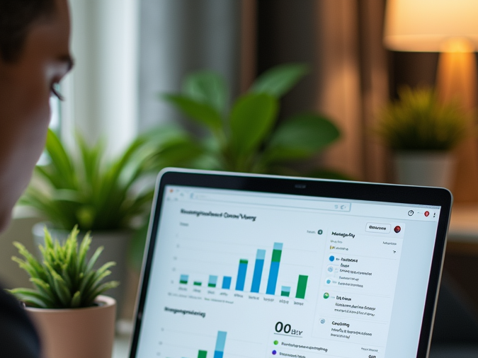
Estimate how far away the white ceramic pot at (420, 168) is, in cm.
257.2
